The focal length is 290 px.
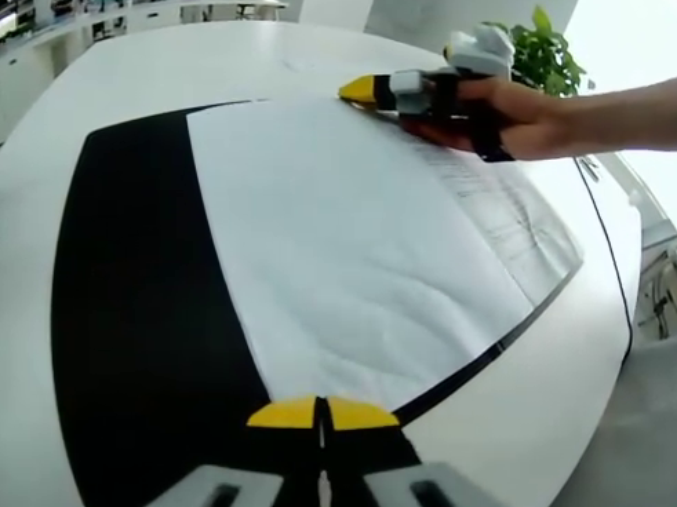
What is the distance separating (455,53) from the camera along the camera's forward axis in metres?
0.217

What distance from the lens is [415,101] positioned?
0.251m

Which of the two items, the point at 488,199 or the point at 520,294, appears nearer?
the point at 520,294

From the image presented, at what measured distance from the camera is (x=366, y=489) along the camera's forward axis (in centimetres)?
5.3

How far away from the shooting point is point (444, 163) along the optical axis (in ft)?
0.893

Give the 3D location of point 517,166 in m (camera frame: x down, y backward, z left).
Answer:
(-0.139, -0.381, -0.284)

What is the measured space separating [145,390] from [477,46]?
36.6 cm

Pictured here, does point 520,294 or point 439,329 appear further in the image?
point 520,294

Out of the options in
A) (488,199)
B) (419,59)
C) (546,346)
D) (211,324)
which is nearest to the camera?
(211,324)

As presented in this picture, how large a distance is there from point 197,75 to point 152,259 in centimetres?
31.5

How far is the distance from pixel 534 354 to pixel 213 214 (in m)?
0.243

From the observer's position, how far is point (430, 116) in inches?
10.22

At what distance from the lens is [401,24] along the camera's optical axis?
243.1 centimetres

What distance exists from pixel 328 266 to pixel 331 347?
4.8cm

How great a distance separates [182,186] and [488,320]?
8.82 inches

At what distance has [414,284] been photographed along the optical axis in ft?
0.556

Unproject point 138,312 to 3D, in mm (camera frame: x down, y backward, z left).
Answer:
(29, -120, 101)

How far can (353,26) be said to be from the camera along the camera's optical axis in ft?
7.434

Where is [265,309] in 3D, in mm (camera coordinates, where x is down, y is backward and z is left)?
(28, -139, 36)

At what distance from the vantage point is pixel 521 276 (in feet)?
0.654

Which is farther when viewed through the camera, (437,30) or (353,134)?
(437,30)

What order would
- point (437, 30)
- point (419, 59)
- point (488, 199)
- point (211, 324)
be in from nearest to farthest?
1. point (211, 324)
2. point (488, 199)
3. point (419, 59)
4. point (437, 30)

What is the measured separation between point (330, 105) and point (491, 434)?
0.331 meters
